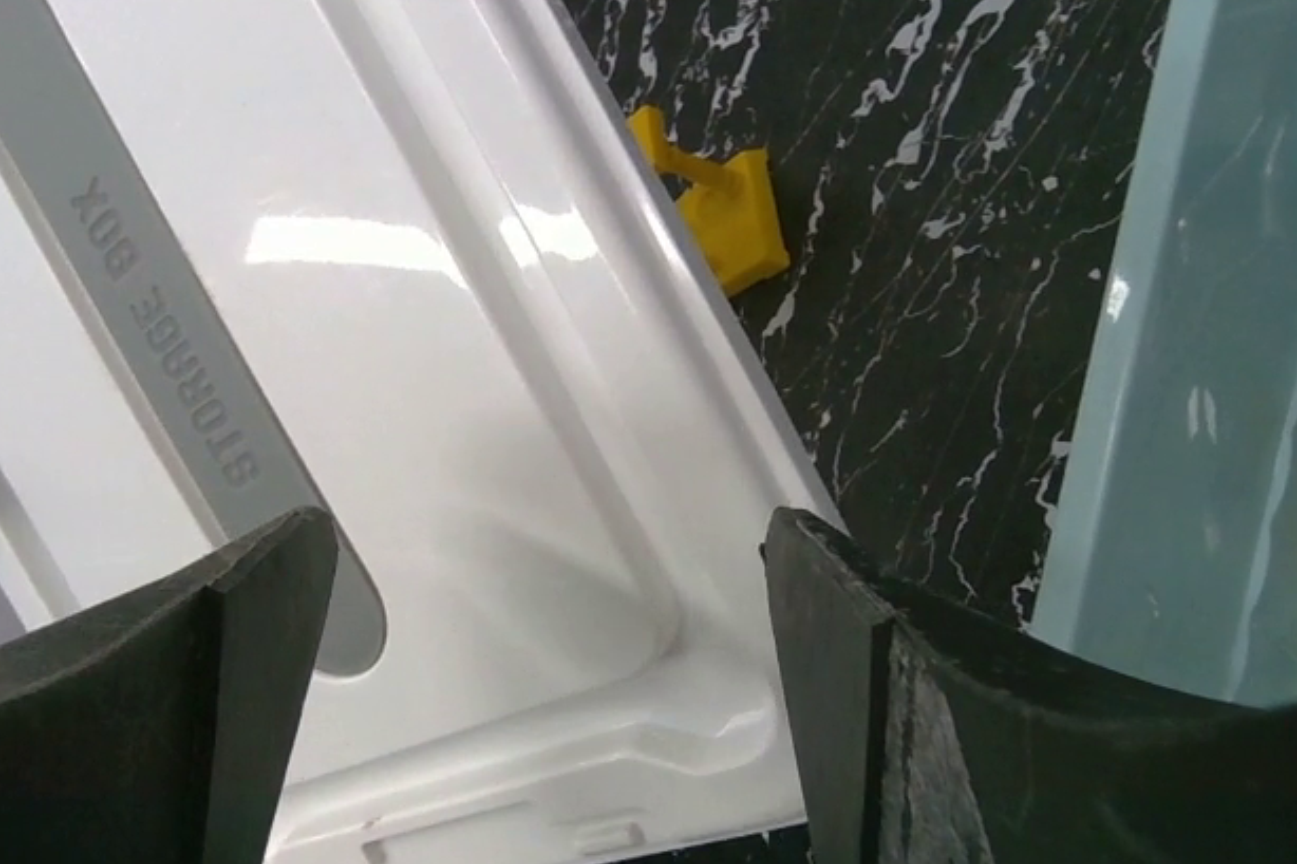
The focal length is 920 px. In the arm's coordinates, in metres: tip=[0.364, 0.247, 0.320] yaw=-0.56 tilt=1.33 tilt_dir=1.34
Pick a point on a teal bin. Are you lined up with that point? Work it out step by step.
Teal bin: at (1266, 556)
Going straight down, the gripper lands at: (641, 537)
Gap right in the image ≈ 0.025 m
Gap up in the image ≈ 0.012 m, after correcting for the viewing angle (in raw pixels, the point is below the landing spot)
Image right, in the arm's axes = (cos(yaw), sin(yaw)) = (cos(-0.56), sin(-0.56)) = (0.847, -0.531)
Image up, in the arm's axes = (-sin(yaw), cos(yaw)) = (0.531, 0.847)
Move = gap right × image right + gap up × image up = 0.025 × (0.847, -0.531) + 0.012 × (0.531, 0.847) = (0.028, -0.003) m
Target = tip + move = (0.364, 0.247) + (0.028, -0.003) = (0.392, 0.244) m
Length of the move = √(0.028² + (-0.003)²) = 0.028 m
Lined up (within 0.02 m)? 0.028 ≥ 0.02, so no
